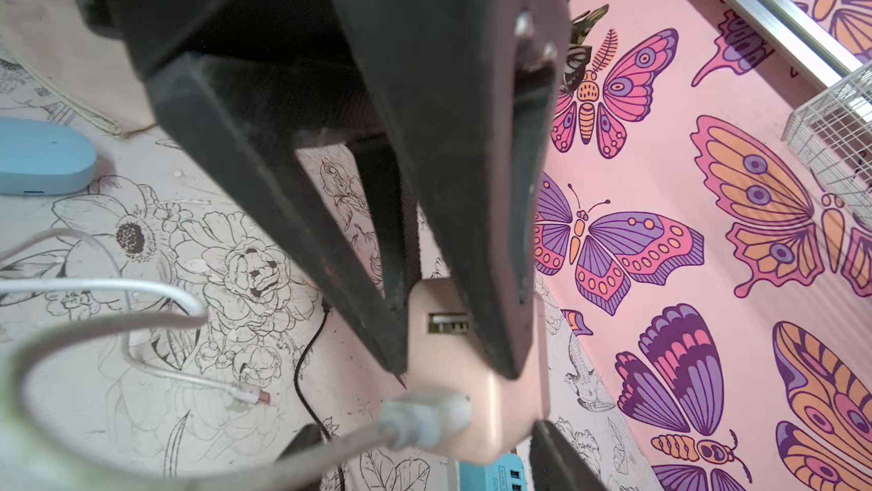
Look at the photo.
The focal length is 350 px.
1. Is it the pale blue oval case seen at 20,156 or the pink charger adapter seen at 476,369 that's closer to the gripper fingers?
the pink charger adapter
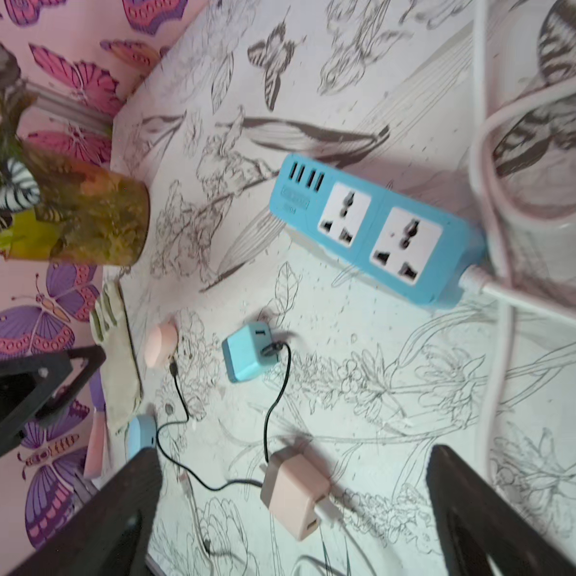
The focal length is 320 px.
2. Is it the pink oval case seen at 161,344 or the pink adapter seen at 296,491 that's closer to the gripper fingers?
the pink adapter
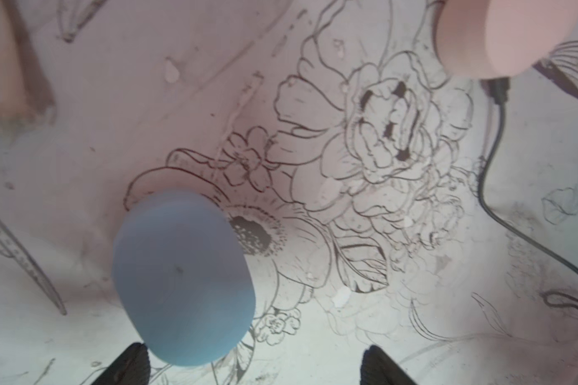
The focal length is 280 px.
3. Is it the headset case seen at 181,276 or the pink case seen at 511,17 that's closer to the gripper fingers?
the headset case
